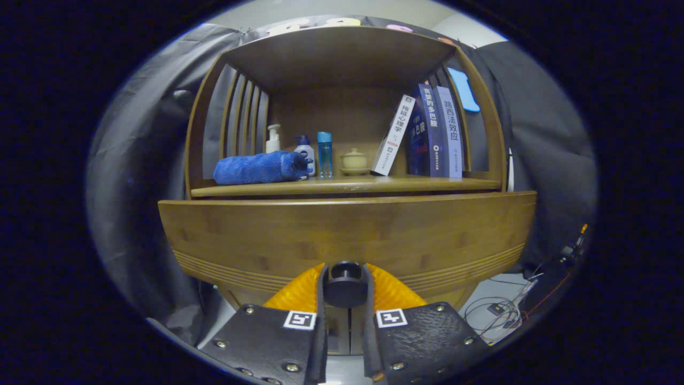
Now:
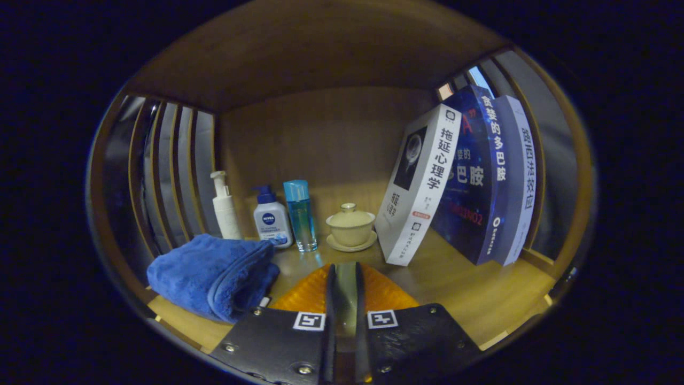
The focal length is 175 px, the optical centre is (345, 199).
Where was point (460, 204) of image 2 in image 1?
[419, 146]
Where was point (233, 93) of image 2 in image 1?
[287, 83]
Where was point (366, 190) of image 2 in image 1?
[365, 147]
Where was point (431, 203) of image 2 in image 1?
[397, 138]
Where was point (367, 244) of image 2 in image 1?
[363, 169]
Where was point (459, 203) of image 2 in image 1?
[418, 145]
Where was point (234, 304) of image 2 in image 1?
[293, 163]
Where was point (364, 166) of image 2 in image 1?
[365, 132]
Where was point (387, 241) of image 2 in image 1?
[375, 163]
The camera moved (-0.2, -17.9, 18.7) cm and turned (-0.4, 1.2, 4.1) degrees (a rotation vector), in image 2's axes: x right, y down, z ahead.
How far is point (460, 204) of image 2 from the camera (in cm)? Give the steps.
Same point in image 1: (419, 146)
Lens distortion: too large to triangulate
Depth by eye: about 22.0 cm
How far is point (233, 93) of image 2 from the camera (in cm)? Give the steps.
Same point in image 1: (287, 83)
Lens distortion: too large to triangulate
Depth by eye: about 24.1 cm
